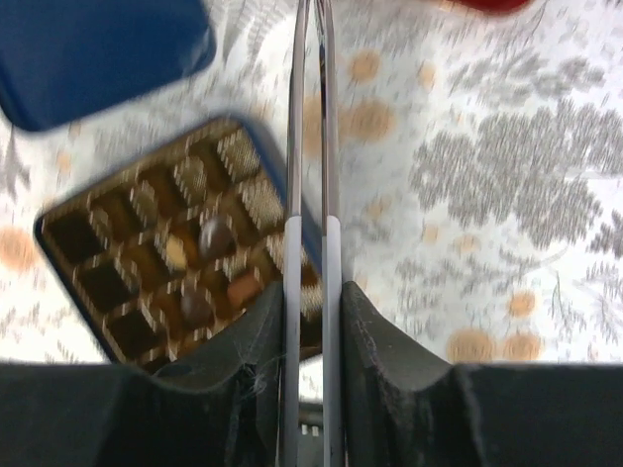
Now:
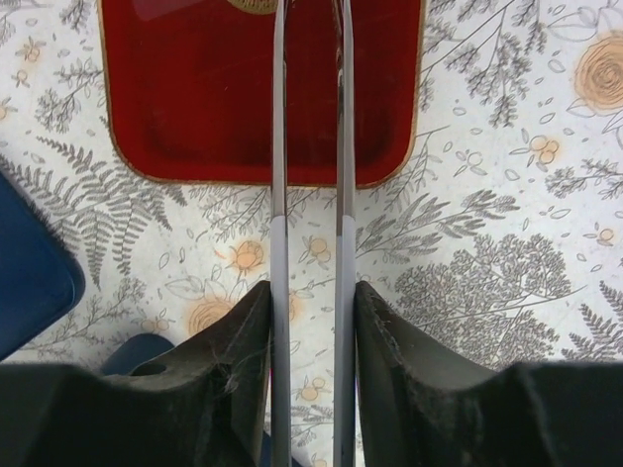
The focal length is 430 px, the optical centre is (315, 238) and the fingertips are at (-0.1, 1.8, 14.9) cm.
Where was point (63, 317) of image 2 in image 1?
[185, 82]
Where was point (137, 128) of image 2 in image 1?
out of view
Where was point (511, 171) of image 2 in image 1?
[609, 45]
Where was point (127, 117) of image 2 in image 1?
out of view
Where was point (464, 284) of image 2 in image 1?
[538, 139]
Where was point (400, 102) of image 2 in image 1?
out of view
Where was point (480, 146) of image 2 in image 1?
[590, 17]
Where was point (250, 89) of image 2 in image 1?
out of view
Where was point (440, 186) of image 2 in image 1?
[545, 44]
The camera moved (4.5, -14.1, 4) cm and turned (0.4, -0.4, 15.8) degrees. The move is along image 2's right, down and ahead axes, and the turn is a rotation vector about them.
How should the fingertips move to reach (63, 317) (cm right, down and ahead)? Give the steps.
In image 1: (185, 82)
Lens distortion: small
With the camera's turn undone = (185, 82) rotated by (-0.4, 0.4, -15.8) degrees = (152, 126)
Shift in y = 126 - 317 = -191 px
Pixels from centre = 126 - 238 = -112 px
Depth = (focal length · move down - pixels from centre · move ahead) / shift = (430 · (-14.1) - (-112) · 4) / (-191) = (-6063 - (-448)) / (-191) = -5615 / (-191) = 29.4 cm
Right of the camera ≈ -17.4 cm
Down from the camera ≈ 5.4 cm
Offset = (right, down, depth) - fingertips = (-17.4, 5.4, 29.4) - (-0.1, 1.8, 14.9) = (-17.3, 3.6, 14.5) cm
Would closing now pinch that exact spot? no
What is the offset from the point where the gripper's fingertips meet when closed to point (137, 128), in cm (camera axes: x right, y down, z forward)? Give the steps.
In image 1: out of view, so can't triangulate
Depth ≈ 24.8 cm
Right of the camera = (x - centre x) · depth / focal length = (137 - 315) · 24.8 / 430 = -10.3 cm
Down from the camera = (y - centre y) · depth / focal length = (128 - 238) · 24.8 / 430 = -6.3 cm
Offset = (right, down, depth) - fingertips = (-10.3, -6.3, 24.8) - (-0.1, 1.8, 14.9) = (-10.2, -8.1, 9.9) cm
Would closing now pinch that exact spot? no
